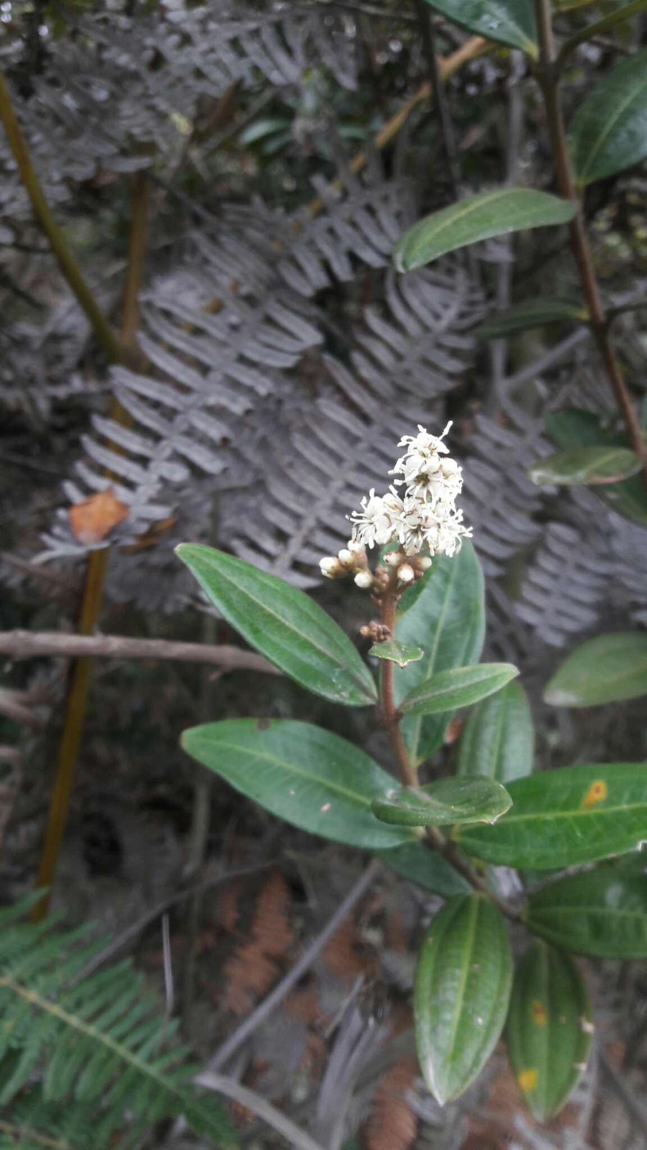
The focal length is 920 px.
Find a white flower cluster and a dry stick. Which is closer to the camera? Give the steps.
White flower cluster: pixel (417, 501), depth ~ 27.1 cm
Dry stick: pixel (95, 569), depth ~ 46.7 cm
Depths: 27.1 < 46.7
Answer: white flower cluster
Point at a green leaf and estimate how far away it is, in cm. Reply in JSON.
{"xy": [299, 776], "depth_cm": 34.6}
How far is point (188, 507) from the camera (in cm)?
48.3
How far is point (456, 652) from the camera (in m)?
0.36
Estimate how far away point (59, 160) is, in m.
0.44
